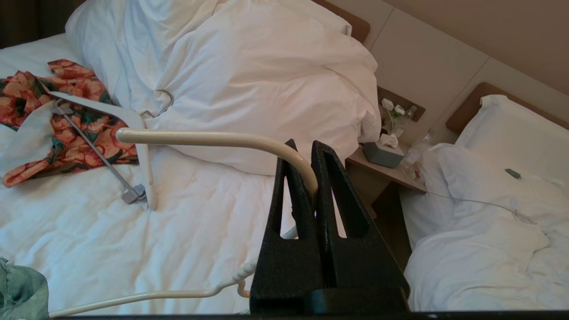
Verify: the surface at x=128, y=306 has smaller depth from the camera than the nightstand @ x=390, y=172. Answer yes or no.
Yes
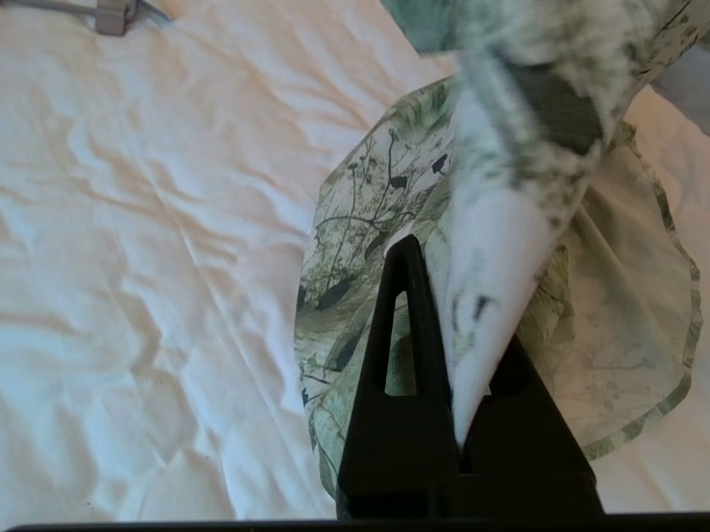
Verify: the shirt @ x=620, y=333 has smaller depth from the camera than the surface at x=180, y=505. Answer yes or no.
No
